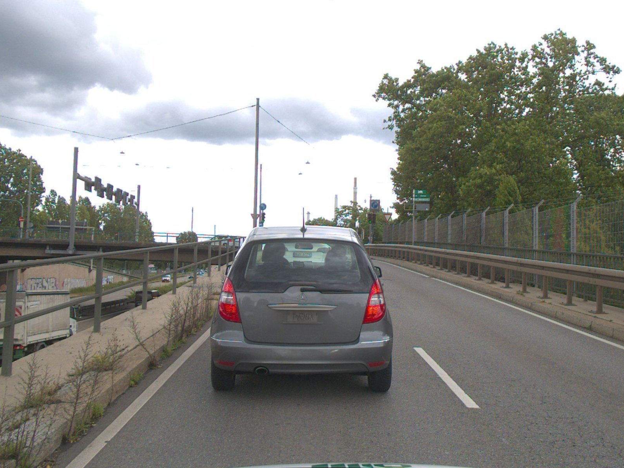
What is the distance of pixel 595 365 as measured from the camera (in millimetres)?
7572

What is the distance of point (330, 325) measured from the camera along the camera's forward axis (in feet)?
18.9

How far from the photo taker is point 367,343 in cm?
571

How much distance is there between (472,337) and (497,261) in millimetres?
8732

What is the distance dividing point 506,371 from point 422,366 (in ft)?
3.10

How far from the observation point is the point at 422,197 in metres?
33.5

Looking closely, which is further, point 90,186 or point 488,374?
point 90,186

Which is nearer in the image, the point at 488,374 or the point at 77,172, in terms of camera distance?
the point at 488,374

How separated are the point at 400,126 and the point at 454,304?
33.0 metres

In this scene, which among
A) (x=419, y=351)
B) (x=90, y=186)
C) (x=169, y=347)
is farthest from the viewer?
(x=90, y=186)

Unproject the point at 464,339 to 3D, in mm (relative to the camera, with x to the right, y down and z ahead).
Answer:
(2251, 1486, 9263)

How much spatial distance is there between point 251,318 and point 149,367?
65.6 inches

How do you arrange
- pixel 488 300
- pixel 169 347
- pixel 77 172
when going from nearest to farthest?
pixel 169 347, pixel 488 300, pixel 77 172

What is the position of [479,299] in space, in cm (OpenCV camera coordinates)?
(401, 149, 1498)

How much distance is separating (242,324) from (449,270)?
1873 centimetres

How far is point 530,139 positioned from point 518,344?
2846 cm

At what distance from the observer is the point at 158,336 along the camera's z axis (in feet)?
27.2

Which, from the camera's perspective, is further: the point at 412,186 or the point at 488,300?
the point at 412,186

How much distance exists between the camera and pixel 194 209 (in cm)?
5603

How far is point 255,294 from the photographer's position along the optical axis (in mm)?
5756

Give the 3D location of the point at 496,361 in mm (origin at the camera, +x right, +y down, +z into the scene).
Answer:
(2265, 1489, 7690)

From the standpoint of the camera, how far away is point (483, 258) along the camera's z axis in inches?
750

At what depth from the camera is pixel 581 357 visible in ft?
26.2
